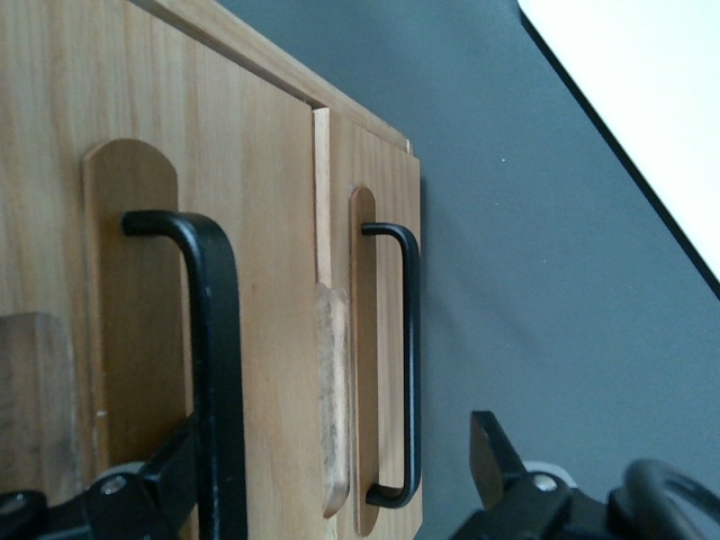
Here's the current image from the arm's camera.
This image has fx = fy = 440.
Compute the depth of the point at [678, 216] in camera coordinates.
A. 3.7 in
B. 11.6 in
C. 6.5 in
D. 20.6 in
B.
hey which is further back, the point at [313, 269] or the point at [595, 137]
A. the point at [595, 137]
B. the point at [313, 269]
A.
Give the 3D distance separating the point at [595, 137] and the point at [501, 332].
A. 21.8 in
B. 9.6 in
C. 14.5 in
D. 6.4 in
D.
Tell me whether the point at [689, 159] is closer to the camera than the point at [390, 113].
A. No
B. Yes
B.
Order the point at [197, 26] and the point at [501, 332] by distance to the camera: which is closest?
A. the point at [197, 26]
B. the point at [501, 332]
A.
